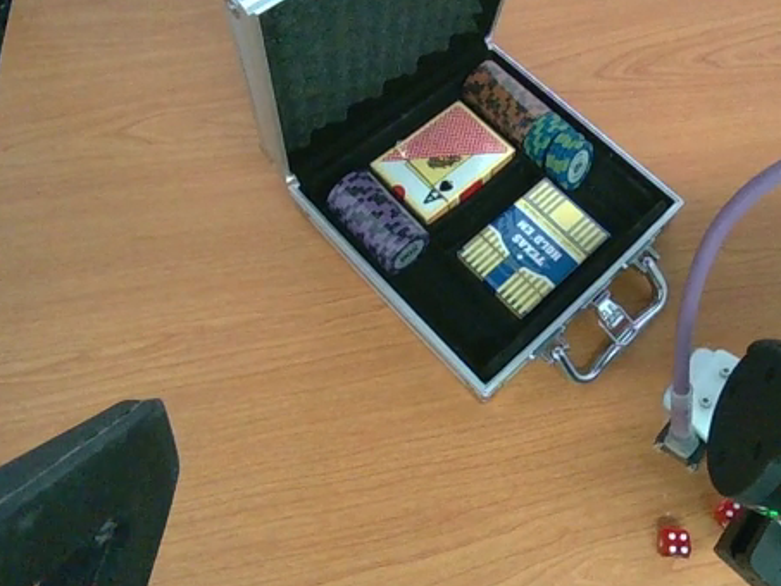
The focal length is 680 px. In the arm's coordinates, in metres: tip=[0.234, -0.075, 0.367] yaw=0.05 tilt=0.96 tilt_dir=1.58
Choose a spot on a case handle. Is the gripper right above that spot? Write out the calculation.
Case handle: at (616, 323)
Spot straight below the gripper: (449, 555)
Offset right in the image ≈ 0.111 m
Offset up in the image ≈ 0.142 m
Image right, in the arm's axes = (cos(yaw), sin(yaw)) = (cos(0.05), sin(0.05)) = (0.999, 0.050)
Image up, in the arm's axes = (-sin(yaw), cos(yaw)) = (-0.050, 0.999)
Move = offset right * image right + offset up * image up = 0.111 * (0.999, 0.050) + 0.142 * (-0.050, 0.999) = (0.104, 0.147) m
New position = tip + move = (0.234, -0.075) + (0.104, 0.147) = (0.338, 0.072) m
Distance to move = sqrt(0.104^2 + 0.147^2) = 0.180 m
Lined up (within 0.02 m)? 0.180 >= 0.02, so no
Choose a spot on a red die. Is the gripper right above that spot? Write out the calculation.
Red die: at (674, 540)
Spot straight below the gripper: (449, 555)
Offset right in the image ≈ 0.134 m
Offset up in the image ≈ 0.007 m
Image right, in the arm's axes = (cos(yaw), sin(yaw)) = (cos(0.05), sin(0.05)) = (0.999, 0.050)
Image up, in the arm's axes = (-sin(yaw), cos(yaw)) = (-0.050, 0.999)
Move = offset right * image right + offset up * image up = 0.134 * (0.999, 0.050) + 0.007 * (-0.050, 0.999) = (0.134, 0.014) m
New position = tip + move = (0.234, -0.075) + (0.134, 0.014) = (0.368, -0.061) m
Distance to move = sqrt(0.134^2 + 0.014^2) = 0.135 m
Lined up (within 0.02 m)? 0.135 >= 0.02, so no
